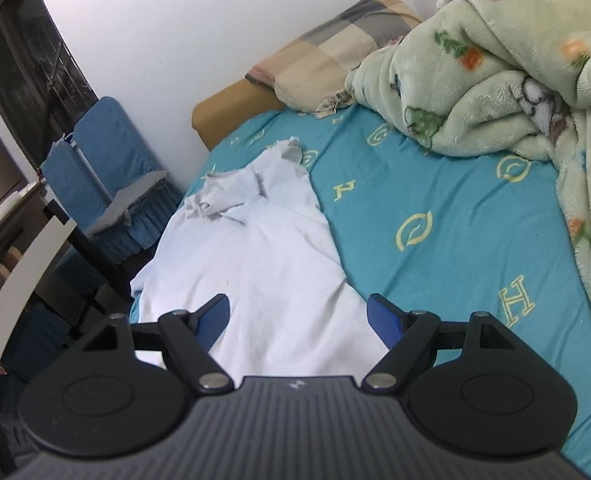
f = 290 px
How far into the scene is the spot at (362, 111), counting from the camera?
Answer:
73.7 cm.
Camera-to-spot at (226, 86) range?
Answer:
111.7 cm.
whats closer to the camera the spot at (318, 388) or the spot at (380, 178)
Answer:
The spot at (318, 388).
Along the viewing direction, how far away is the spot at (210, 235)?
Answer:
54.4 cm.
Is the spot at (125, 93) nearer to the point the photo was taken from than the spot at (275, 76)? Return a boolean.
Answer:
False
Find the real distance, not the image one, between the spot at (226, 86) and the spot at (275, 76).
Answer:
36.1 cm.
